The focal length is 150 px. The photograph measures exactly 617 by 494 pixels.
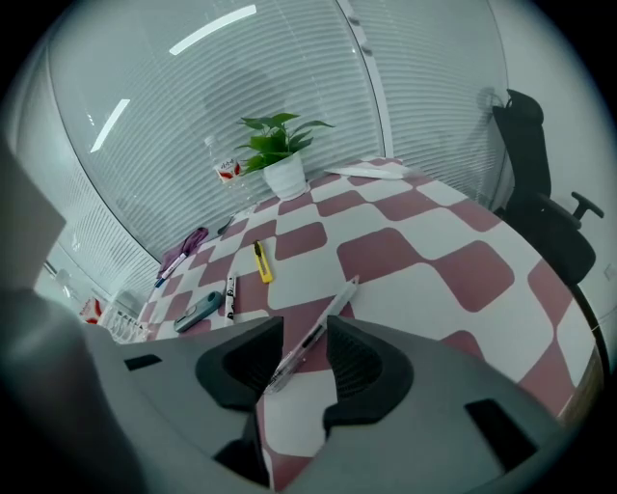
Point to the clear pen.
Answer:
[313,339]

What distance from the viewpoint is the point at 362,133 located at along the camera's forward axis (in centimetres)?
38.3

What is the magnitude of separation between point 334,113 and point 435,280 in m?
0.48

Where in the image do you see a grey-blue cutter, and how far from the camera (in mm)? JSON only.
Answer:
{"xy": [198, 312], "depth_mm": 171}

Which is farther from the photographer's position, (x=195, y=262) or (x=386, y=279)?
(x=195, y=262)

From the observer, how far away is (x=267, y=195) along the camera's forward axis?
1.476ft

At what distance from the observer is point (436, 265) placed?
118 millimetres

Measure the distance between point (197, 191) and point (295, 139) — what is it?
1.262 feet

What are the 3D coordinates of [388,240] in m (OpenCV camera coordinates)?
(0.098, -0.006, 0.163)

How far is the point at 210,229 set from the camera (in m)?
0.44

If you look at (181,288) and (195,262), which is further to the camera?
(195,262)

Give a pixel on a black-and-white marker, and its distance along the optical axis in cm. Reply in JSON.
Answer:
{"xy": [229, 296], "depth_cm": 17.9}

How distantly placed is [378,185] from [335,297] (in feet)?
0.79

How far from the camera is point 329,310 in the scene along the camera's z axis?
0.12 metres

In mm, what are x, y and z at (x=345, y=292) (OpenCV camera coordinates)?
(36, 44, 130)

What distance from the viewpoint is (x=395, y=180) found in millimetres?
251

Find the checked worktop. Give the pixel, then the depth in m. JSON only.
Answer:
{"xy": [405, 233], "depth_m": 0.160}

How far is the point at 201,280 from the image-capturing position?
0.827 ft

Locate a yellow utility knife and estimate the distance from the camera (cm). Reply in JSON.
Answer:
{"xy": [261, 261], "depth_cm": 21.3}

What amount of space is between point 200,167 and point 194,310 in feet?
1.43

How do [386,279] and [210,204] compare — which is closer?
[386,279]

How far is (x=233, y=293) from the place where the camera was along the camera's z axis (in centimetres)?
18.6
